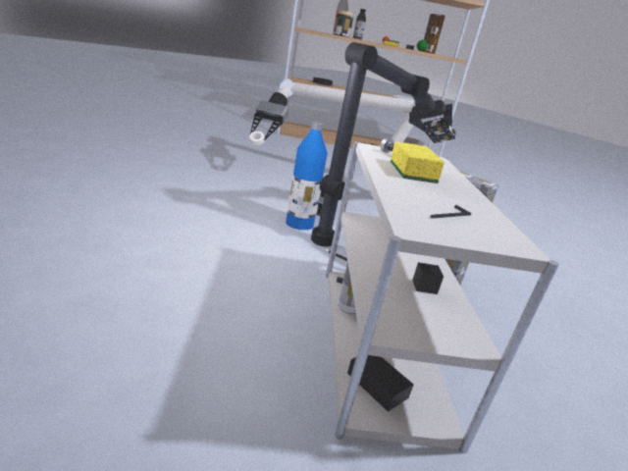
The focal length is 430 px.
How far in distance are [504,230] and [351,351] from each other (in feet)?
1.192

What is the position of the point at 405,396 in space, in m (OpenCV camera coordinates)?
(0.152, 0.267, 0.704)

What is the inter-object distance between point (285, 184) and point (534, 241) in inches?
36.46

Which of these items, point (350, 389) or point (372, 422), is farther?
point (372, 422)

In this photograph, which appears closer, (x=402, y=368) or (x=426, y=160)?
(x=426, y=160)

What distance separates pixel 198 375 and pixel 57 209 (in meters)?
0.713

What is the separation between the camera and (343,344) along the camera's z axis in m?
0.813

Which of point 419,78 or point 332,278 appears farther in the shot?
point 419,78

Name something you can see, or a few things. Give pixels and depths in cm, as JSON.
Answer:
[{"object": "bottle", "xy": [307, 180], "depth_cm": 120.6}, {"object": "sponge", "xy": [416, 163], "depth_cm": 71.9}, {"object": "box", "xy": [384, 382], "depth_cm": 69.5}]

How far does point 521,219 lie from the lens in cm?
172.7

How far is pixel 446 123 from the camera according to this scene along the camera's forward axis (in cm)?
133.3

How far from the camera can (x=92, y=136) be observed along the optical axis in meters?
1.720

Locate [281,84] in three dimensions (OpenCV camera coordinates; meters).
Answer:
(-0.126, -0.576, 1.629)

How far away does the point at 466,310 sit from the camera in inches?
27.24

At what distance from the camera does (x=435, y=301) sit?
0.700 meters

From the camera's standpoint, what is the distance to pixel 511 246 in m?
0.540

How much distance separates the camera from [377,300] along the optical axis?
53.3cm

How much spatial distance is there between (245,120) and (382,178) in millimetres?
1924
